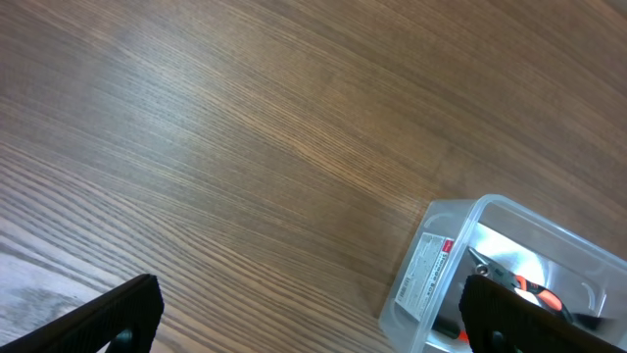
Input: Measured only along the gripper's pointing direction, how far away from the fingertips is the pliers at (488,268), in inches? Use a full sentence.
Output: The gripper's remaining advance to be level with the pliers at (488,268) is 9 in.
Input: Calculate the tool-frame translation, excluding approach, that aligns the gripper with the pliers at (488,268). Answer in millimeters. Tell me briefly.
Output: It's 212 mm right and 195 mm down.
